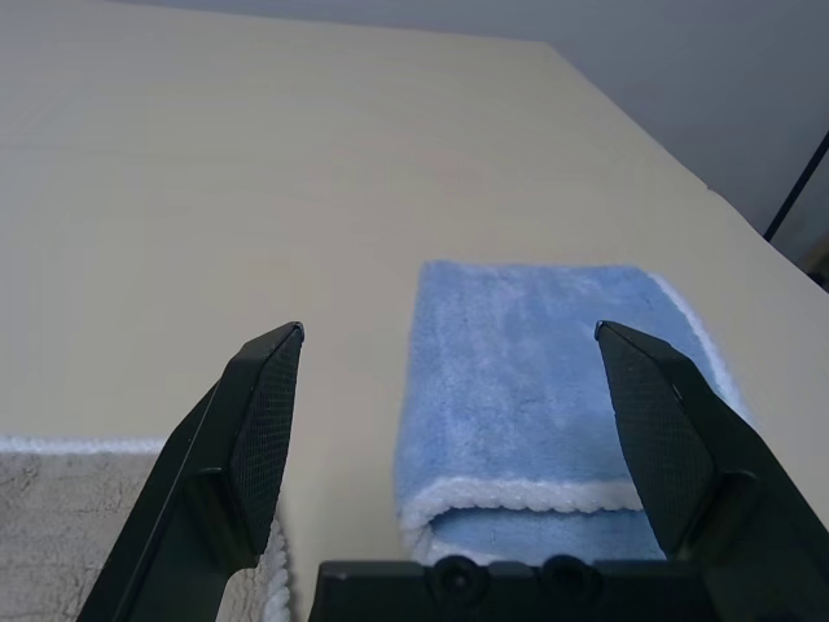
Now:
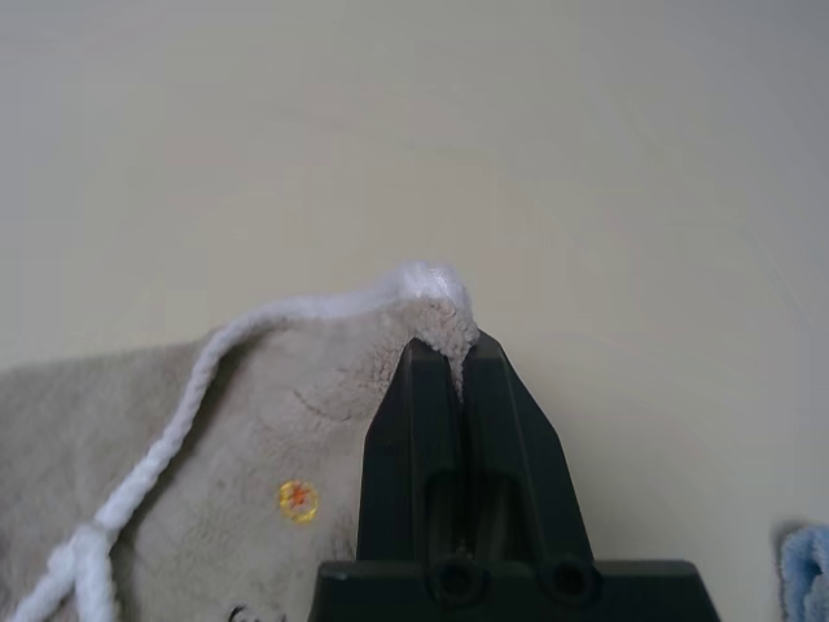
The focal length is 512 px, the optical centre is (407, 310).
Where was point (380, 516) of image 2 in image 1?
on the gripper
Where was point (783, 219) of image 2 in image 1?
[418, 154]
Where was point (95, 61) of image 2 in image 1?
out of view
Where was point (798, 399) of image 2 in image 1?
[425, 236]
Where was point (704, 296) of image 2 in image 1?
[359, 192]
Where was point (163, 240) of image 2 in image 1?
out of view
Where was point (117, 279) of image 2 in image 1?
out of view
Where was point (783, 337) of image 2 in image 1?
[416, 208]
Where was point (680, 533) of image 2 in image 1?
[336, 309]
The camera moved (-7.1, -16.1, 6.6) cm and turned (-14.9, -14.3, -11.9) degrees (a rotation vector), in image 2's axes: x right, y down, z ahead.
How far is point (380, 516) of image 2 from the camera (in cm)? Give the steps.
Match in image 1: it moves with the camera, so can't triangulate
Depth ~ 7.6 cm
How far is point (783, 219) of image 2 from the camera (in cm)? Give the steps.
Match in image 1: (418, 154)
Lens distortion: small
With the camera's turn undone = (418, 154) rotated by (14.9, 14.3, 11.9) degrees = (613, 1)
Parallax in y = 1 - 219 = -218 px
Pixels from centre = 1 - 310 = -309 px
Depth = (focal length * move down - pixels from centre * move ahead) / parallax = (512 * (-16.1) - (-309) * 6.6) / (-218) = (-8243.2 - (-2039.4)) / (-218) = -6203.8 / (-218) = 28.5 cm
